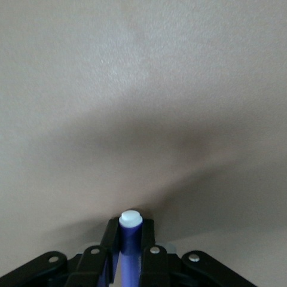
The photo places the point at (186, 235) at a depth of 0.141 m.
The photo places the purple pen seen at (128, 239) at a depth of 0.137 m.
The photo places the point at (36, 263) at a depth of 0.106 m.
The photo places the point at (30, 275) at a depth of 0.097 m.
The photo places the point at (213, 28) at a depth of 0.115 m.
